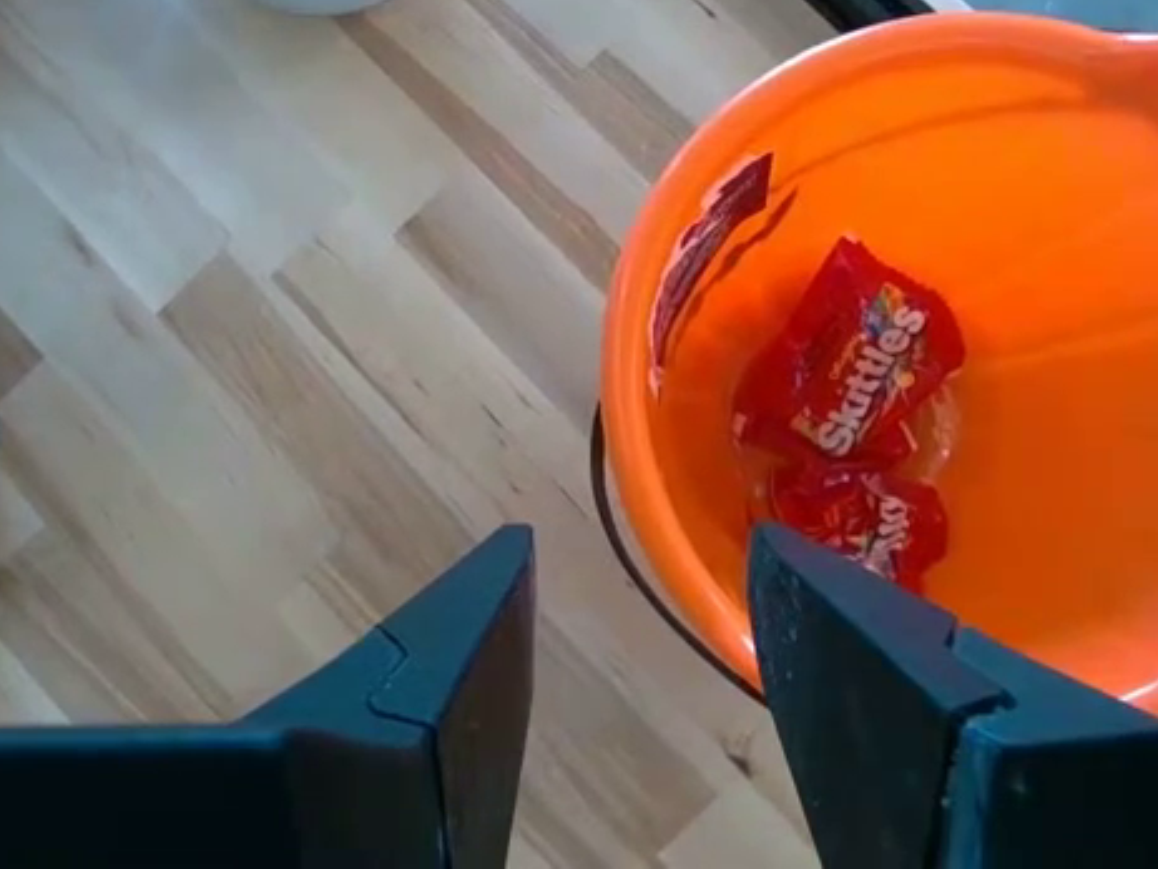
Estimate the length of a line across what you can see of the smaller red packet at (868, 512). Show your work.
Actual span ≈ 6.1 cm
Opposite edges: (779, 468), (943, 550)
Span in pixels = √((943 − 779)² + (550 − 468)²) = 183 px
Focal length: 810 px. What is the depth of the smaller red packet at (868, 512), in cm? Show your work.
Distance from the camera = focal length × actual span / span in pixels = 810 × 6.1 / 183 = 27.0 cm
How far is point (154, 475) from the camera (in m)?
0.320
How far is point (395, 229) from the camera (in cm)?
32.4
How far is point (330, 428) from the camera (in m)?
0.319
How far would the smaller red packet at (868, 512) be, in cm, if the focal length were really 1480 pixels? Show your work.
Distance from the camera = focal length × actual span / span in pixels = 1480 × 6.1 / 183 = 49.3 cm
